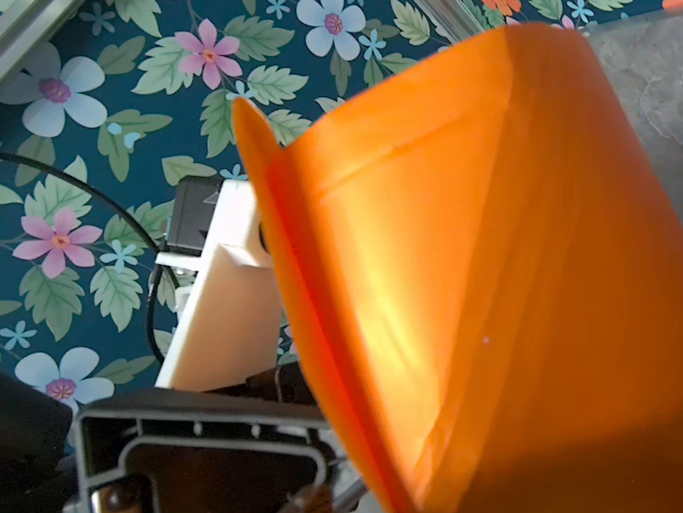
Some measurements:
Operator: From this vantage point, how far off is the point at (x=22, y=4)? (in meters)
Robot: 0.57 meters
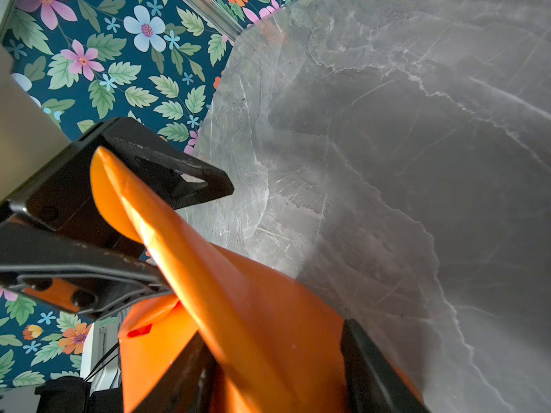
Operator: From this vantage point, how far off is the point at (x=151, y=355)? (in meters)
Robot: 0.13 meters
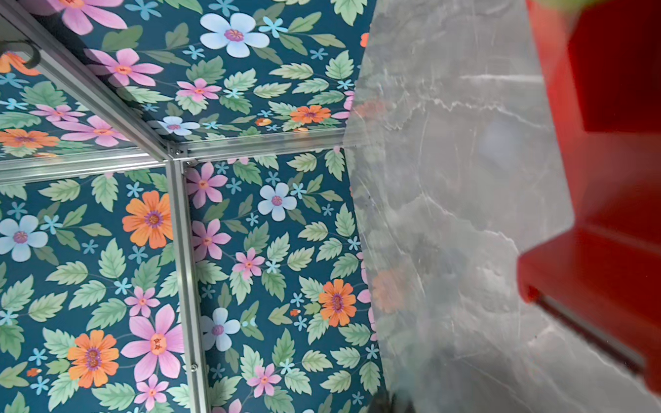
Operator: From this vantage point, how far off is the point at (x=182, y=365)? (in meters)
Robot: 0.77 meters
